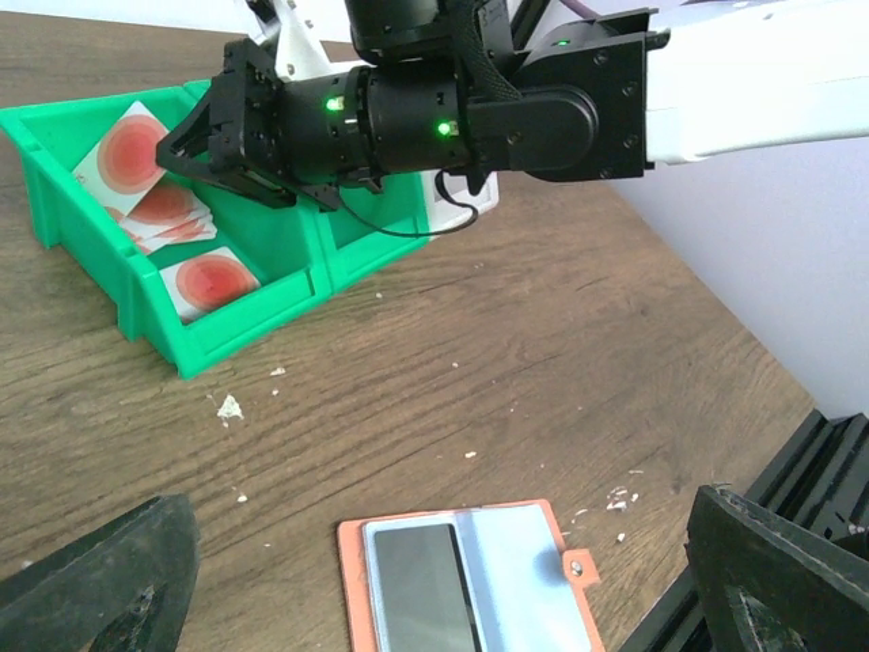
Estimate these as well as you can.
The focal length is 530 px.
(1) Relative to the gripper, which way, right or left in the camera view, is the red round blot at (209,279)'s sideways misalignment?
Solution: left
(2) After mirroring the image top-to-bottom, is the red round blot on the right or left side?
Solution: left
